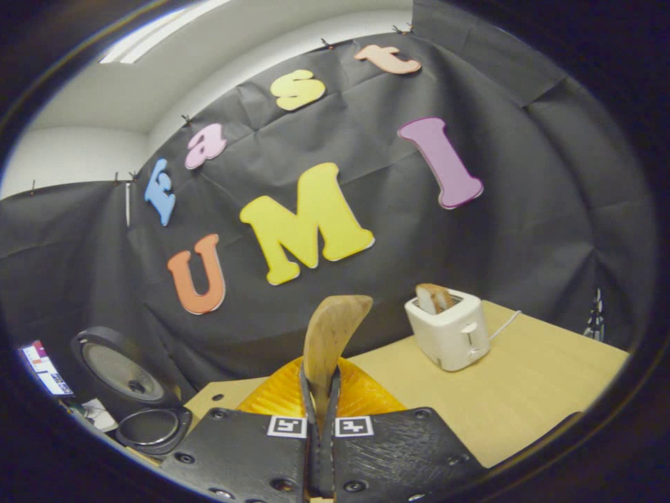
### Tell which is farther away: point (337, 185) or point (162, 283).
point (162, 283)

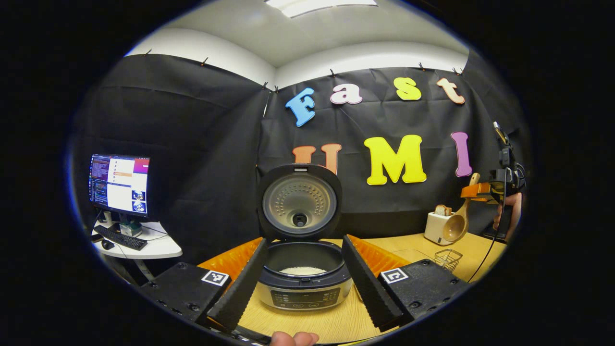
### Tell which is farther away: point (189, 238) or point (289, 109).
point (289, 109)

